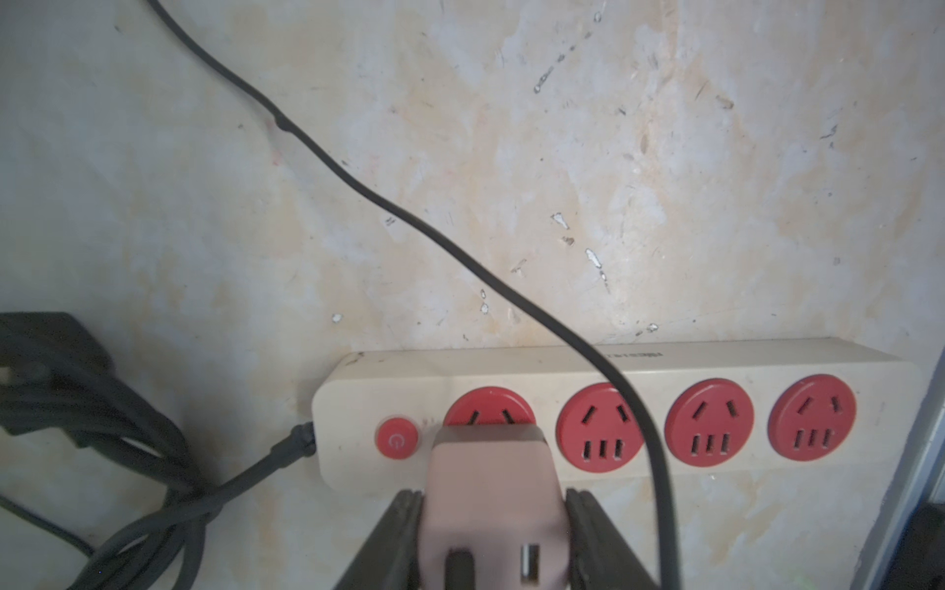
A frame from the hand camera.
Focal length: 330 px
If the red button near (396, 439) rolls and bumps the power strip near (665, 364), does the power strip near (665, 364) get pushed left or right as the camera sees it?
right
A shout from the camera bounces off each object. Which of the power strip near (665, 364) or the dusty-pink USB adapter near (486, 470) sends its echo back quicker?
the dusty-pink USB adapter
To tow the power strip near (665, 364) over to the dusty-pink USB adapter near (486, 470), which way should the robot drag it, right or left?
left
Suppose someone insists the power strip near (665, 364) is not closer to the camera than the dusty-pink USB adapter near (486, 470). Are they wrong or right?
right
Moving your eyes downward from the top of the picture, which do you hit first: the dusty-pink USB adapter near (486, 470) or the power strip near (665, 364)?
the power strip
